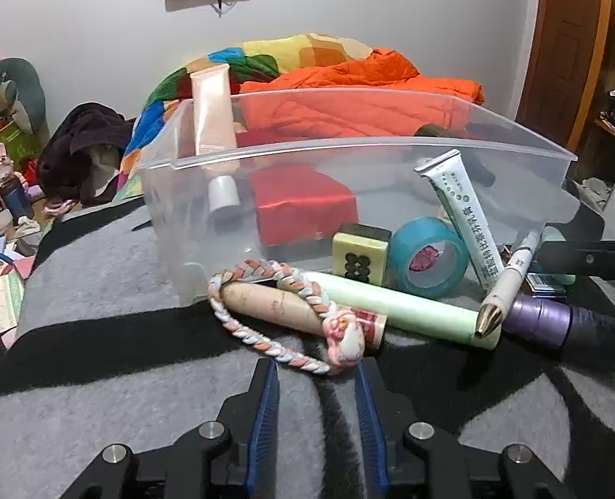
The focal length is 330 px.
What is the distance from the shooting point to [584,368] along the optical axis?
11.3cm

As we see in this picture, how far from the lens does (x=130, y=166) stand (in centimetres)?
66.7

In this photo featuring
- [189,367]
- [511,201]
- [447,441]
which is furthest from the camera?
[511,201]

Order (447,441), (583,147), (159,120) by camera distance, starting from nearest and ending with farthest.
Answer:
(447,441)
(159,120)
(583,147)

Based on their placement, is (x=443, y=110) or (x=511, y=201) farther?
(x=443, y=110)

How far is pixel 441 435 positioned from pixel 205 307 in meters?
0.127

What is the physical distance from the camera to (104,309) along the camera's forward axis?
152 millimetres

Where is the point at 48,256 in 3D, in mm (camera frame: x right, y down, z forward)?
(-207, -2, 203)

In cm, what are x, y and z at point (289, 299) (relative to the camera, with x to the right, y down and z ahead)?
(-0.8, 2.2, 14.1)

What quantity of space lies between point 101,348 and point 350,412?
12.0cm

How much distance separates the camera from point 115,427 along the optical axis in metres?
0.102

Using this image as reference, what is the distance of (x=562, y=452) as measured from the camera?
8.2 cm

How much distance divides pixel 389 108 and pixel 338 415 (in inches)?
10.57

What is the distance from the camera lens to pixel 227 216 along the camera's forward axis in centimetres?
14.2

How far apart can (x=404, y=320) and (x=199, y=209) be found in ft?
0.333

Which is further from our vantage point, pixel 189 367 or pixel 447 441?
pixel 189 367

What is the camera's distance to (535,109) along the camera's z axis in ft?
5.828

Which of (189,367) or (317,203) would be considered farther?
(317,203)

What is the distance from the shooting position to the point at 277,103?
0.260m

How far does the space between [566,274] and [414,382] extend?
0.364 ft

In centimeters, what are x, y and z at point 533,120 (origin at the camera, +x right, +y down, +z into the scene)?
(159.8, -98.4, 182.1)

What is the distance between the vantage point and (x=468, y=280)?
6.70 inches

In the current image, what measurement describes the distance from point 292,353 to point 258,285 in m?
0.037
